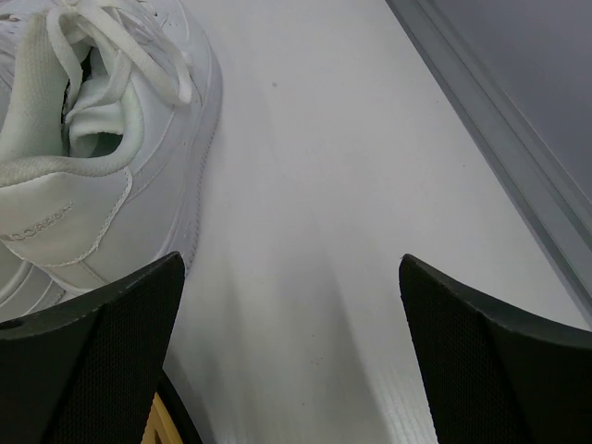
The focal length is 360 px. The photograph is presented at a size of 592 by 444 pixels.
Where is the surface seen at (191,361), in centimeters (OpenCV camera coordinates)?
(-5.7, 7.6, 19.6)

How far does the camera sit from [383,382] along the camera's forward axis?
0.623 ft

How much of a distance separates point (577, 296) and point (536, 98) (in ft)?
0.667

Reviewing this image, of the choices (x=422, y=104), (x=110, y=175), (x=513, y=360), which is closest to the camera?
(x=513, y=360)

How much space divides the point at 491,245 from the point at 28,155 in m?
0.261

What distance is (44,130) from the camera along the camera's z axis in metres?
0.176

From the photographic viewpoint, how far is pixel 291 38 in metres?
0.345

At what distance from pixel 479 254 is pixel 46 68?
260 mm

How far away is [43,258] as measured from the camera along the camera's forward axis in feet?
0.482

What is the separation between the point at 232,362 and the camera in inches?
7.70

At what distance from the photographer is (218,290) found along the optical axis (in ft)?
0.709

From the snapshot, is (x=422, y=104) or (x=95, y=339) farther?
(x=422, y=104)

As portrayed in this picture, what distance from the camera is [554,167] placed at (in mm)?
296

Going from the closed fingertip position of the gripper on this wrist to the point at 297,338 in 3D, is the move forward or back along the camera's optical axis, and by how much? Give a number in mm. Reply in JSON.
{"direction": "forward", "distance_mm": 52}

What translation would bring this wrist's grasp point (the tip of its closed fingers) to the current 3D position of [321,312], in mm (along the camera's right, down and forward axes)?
(17, 34, 60)

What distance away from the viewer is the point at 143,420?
0.115 metres

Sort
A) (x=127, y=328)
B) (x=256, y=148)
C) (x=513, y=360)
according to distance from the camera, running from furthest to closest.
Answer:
(x=256, y=148) → (x=127, y=328) → (x=513, y=360)

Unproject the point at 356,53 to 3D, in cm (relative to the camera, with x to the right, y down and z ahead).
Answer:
(5.4, -15.5, 33.2)

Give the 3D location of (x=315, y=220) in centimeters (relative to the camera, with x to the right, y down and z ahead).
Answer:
(1.2, -0.1, 24.0)

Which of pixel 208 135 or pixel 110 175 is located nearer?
pixel 110 175

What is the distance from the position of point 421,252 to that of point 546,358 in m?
0.166

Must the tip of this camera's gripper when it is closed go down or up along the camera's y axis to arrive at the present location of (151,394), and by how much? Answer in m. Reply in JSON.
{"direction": "down", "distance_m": 0.040}

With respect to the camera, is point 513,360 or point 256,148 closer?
point 513,360

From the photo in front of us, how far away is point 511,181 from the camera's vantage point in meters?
0.284

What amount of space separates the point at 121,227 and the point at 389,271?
5.92 inches

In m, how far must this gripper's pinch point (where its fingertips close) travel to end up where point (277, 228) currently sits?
0.090

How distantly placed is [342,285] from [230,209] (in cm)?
9.0
